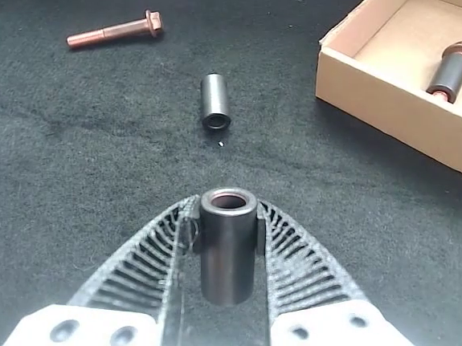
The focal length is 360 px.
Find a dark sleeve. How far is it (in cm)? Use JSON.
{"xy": [227, 254], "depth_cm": 12.2}
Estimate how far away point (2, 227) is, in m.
0.217
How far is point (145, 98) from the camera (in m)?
0.267
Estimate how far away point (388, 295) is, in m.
0.180
